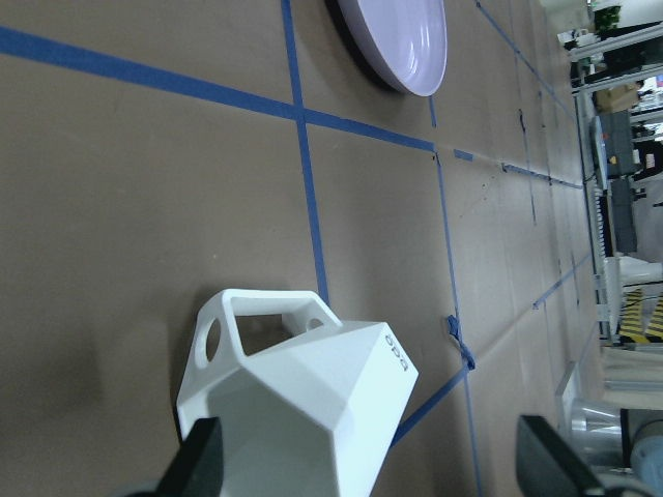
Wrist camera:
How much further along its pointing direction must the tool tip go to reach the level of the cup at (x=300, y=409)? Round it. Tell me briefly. Approx. 2 cm.
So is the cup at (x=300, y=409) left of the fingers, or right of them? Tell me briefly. Left, that's it.
